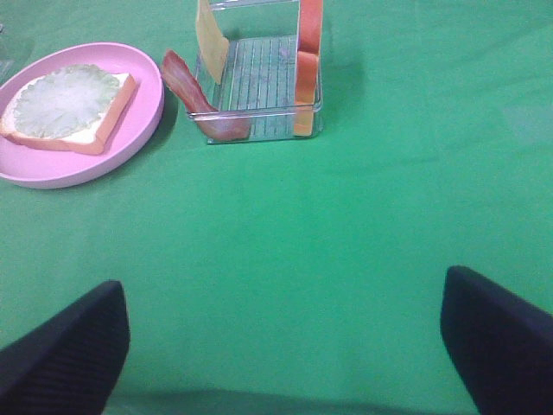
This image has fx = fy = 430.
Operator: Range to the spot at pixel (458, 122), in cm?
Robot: 41.4 cm or so.
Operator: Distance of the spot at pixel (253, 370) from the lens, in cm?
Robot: That's 31.2 cm.
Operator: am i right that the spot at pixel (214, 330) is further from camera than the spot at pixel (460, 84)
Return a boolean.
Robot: False
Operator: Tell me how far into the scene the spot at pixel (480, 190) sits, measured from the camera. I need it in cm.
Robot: I'd estimate 36.9 cm.
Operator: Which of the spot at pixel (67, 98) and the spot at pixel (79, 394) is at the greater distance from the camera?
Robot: I think the spot at pixel (67, 98).
